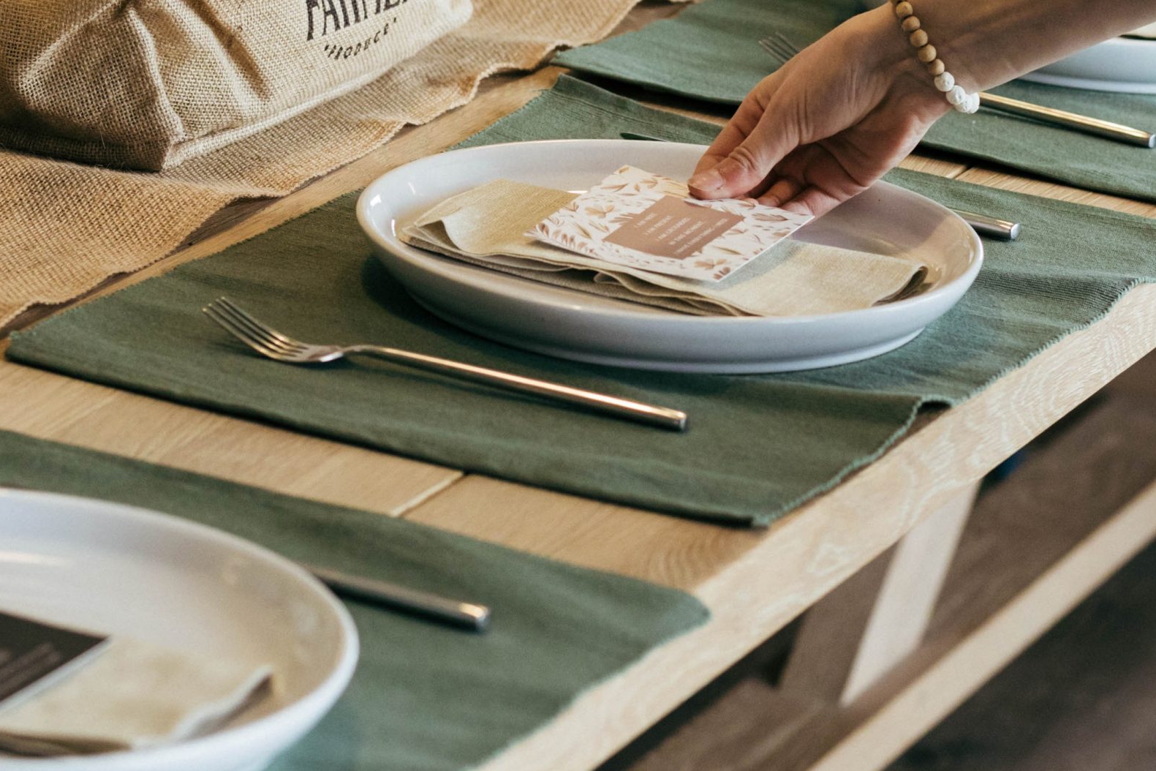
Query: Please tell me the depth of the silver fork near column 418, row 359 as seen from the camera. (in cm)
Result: 138.0 cm.
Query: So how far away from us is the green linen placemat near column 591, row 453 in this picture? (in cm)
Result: 132.2 cm.
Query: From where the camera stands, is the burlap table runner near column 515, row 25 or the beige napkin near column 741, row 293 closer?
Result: The beige napkin.
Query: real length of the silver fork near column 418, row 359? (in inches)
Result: 8.1 in.
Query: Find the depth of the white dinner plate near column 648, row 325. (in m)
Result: 1.367 m.
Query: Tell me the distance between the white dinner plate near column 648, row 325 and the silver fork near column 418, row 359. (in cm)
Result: 9.8 cm.
